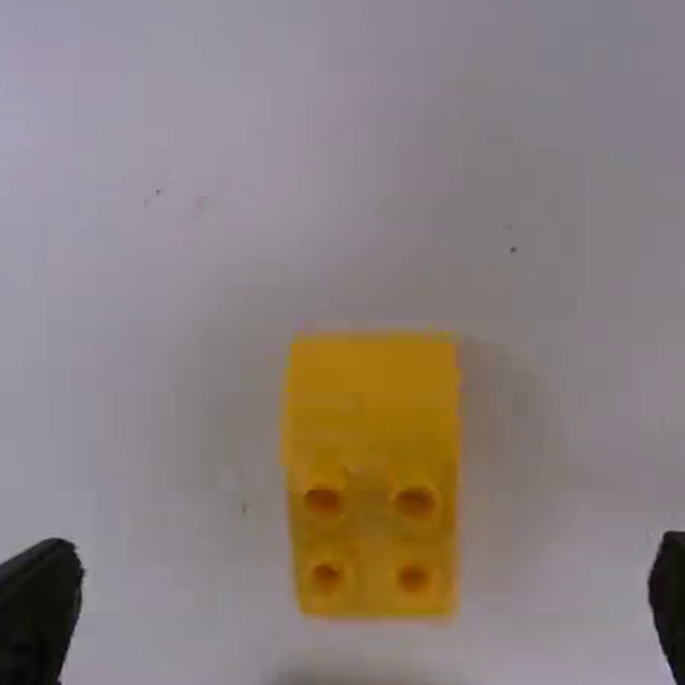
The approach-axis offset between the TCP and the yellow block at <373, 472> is 0.4 in.
